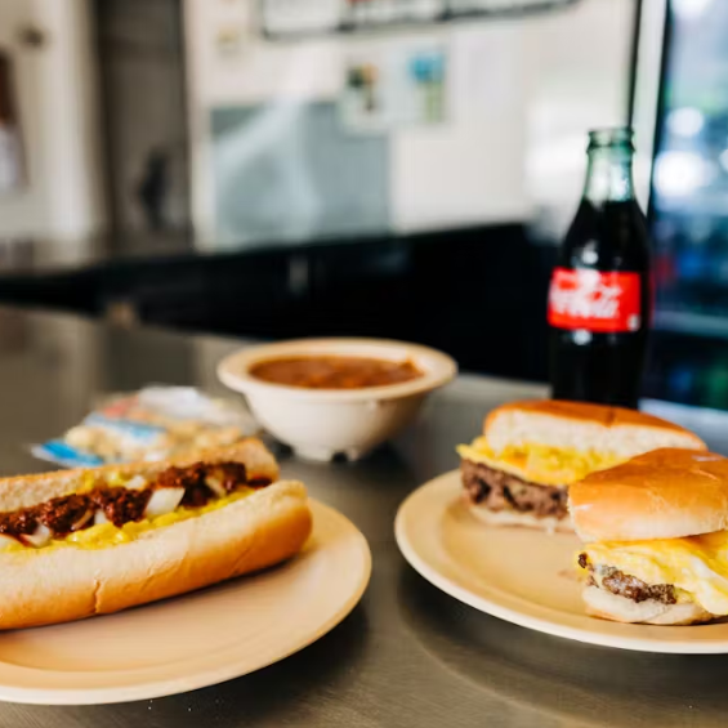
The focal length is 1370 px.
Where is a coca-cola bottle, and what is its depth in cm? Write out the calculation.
Location: (602, 284)
Opposite edges: (594, 400), (612, 129)
Apparent size = sqrt((612 - 594)**2 + (400 - 129)**2) = 272 px
True size ~ 16.1 cm
Depth = focal length * true size / apparent size = 1370 * 16.1 / 272 = 81.1 cm
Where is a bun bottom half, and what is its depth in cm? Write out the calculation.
Location: (642, 610)
Opposite edges: (584, 601), (717, 617)
Apparent size = sqrt((717 - 584)**2 + (617 - 601)**2) = 134 px
True size ~ 5.9 cm
Depth = focal length * true size / apparent size = 1370 * 5.9 / 134 = 60.3 cm
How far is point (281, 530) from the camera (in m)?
0.637
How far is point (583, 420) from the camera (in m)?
0.716
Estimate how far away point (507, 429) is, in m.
0.736
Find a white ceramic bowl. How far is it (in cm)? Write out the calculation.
Location: (336, 406)
Opposite edges: (223, 383), (455, 373)
Apparent size = sqrt((455 - 223)**2 + (383 - 373)**2) = 232 px
True size ~ 13.4 cm
Depth = focal length * true size / apparent size = 1370 * 13.4 / 232 = 79.1 cm
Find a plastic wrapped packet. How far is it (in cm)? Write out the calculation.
Location: (148, 427)
Opposite edges: (32, 447), (246, 411)
Apparent size = sqrt((246 - 32)**2 + (447 - 411)**2) = 217 px
True size ~ 13.0 cm
Depth = focal length * true size / apparent size = 1370 * 13.0 / 217 = 82.1 cm
